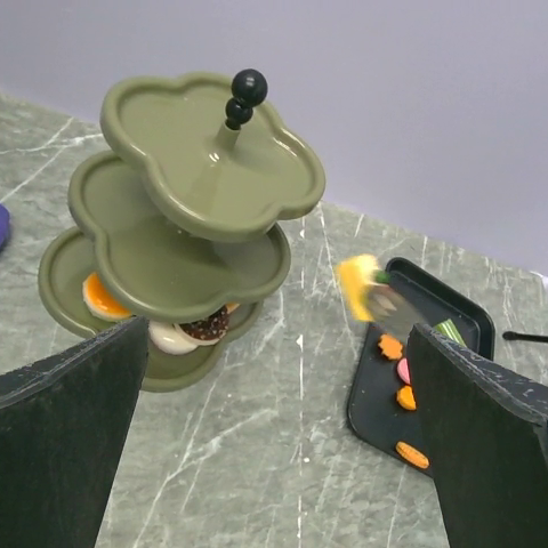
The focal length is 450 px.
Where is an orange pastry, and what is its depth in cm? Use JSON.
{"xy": [104, 307], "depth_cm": 50.9}
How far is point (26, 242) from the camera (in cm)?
54.7
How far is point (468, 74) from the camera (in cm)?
61.7
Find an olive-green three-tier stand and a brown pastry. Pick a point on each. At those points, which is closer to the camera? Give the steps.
Olive-green three-tier stand: pixel (177, 208), depth ~ 33.9 cm
Brown pastry: pixel (206, 331), depth ~ 52.1 cm
Depths: 33.9 < 52.1
Answer: olive-green three-tier stand
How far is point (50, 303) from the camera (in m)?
0.507
